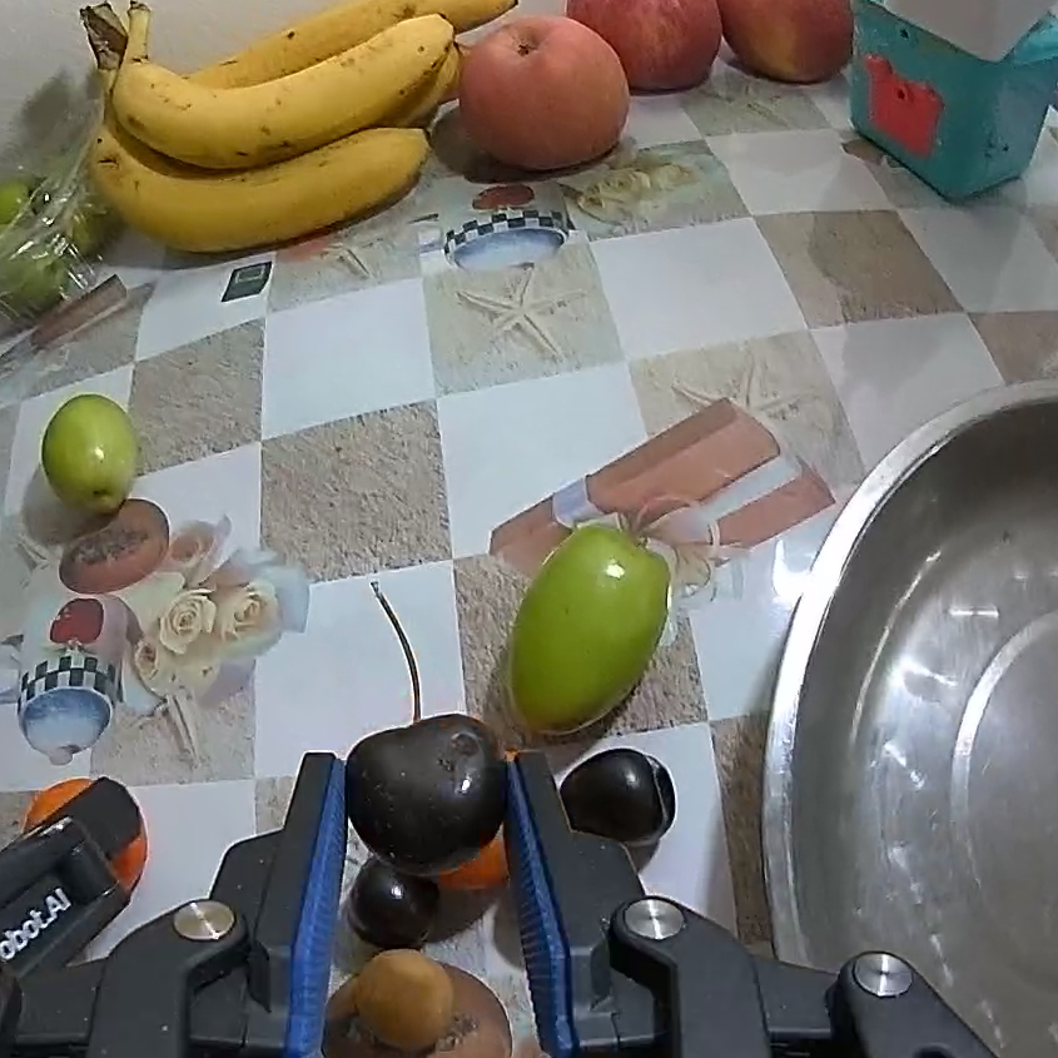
Input: Depth to the teal box @ (965, 122), please.
Output: 20.0 centimeters
Input: Depth to the large green fruit @ (596, 602), please.
Output: 18.3 centimeters
Input: I'd like to know the width of the large green fruit @ (596, 602).
Output: 3.5 centimeters
Input: Can you estimate how long the large green fruit @ (596, 602) is?
Output: 5.4 centimeters
